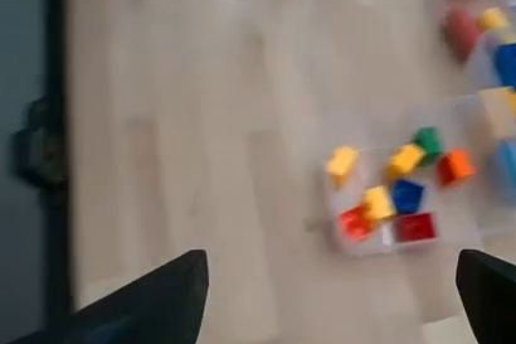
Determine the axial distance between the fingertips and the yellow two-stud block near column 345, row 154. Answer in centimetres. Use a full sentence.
The forward distance from the fingertips along the gripper's pointing direction to the yellow two-stud block near column 345, row 154 is 32.6 centimetres.
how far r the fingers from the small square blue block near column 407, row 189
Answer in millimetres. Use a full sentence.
The gap between the jaw tips and the small square blue block near column 407, row 189 is about 339 millimetres.
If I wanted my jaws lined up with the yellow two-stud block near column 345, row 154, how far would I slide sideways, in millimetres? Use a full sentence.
Lining my fingers up with the yellow two-stud block near column 345, row 154 takes a sideways move of 37 millimetres right.
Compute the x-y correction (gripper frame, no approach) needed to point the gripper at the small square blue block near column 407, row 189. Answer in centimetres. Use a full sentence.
The sideways and vertical offset from the gripper's axis to the small square blue block near column 407, row 189 is 10.1 centimetres right and 8.5 centimetres down.
